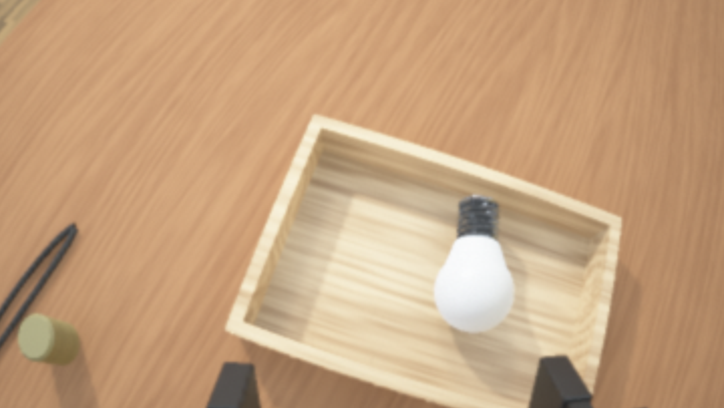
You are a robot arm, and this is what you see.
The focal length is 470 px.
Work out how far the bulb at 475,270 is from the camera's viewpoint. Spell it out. One hundred sixty millimetres.
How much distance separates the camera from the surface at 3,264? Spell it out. One hundred eighty-five millimetres.
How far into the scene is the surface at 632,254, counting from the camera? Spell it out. One hundred ninety-eight millimetres.
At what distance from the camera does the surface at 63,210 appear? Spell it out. One hundred ninety-six millimetres.
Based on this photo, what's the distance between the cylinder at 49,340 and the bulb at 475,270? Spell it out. One hundred sixty-four millimetres.
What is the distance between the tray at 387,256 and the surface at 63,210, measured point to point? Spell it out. One hundred fifty-four millimetres.
